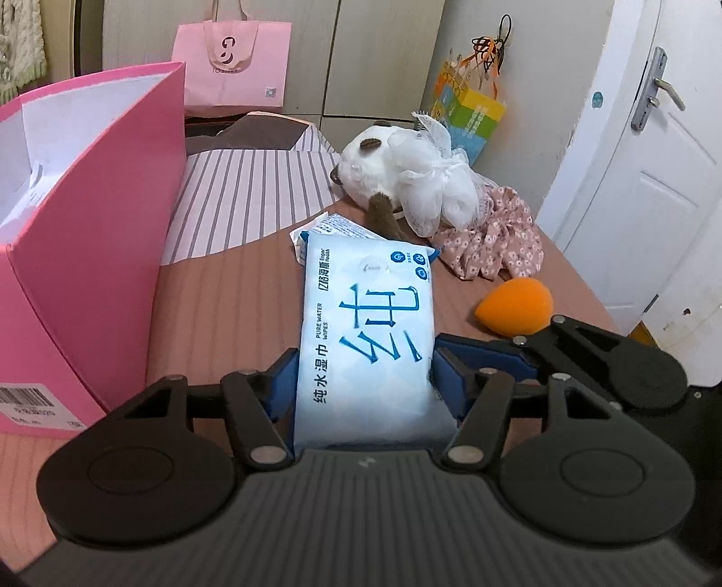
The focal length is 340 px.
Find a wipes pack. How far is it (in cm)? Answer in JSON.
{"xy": [368, 334], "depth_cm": 15.2}
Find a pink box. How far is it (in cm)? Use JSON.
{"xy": [90, 225], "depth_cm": 8.7}
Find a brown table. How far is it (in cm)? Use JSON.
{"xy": [225, 307], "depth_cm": 18.4}
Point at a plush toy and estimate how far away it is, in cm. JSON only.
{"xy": [368, 169], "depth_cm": 25.8}
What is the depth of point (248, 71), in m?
0.707
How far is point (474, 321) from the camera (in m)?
0.218
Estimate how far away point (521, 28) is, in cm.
58.6
